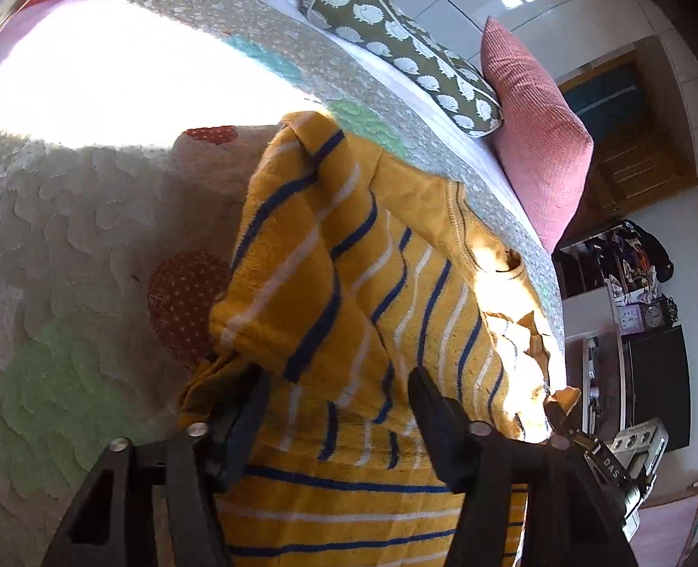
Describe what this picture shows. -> A robot gripper is over a partly folded mustard-yellow striped garment on a patterned bedspread, with cushions and a cluttered room in the background.
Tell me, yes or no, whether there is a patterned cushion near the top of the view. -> Yes, there is.
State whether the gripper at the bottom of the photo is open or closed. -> It's open.
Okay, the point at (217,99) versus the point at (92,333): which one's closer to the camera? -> the point at (92,333)
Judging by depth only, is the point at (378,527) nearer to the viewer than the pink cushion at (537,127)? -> yes
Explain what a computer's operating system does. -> It manages the computer's hardware and lets other programs run on it.
